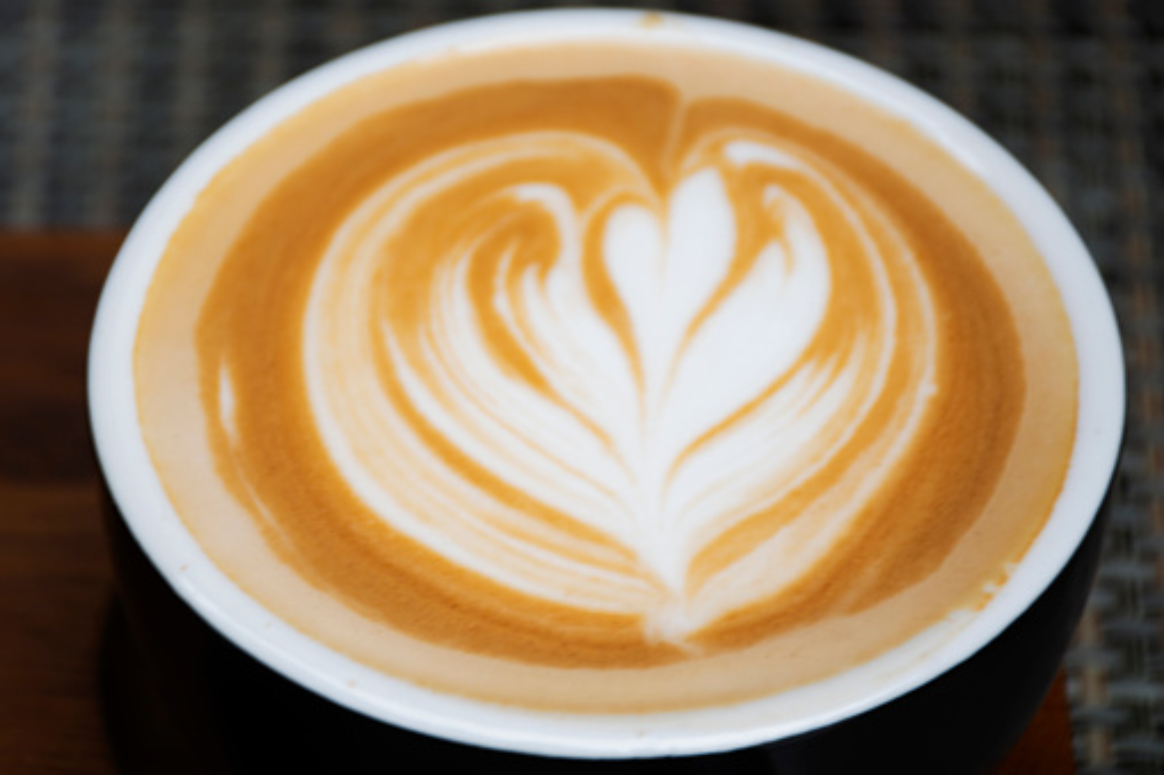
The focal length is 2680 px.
Estimate the physical length of the coffee drink at pixel (609, 373) from the picture. about 9.0 cm
Give the depth of the coffee drink at pixel (609, 373) relative to the camera. about 25.8 cm
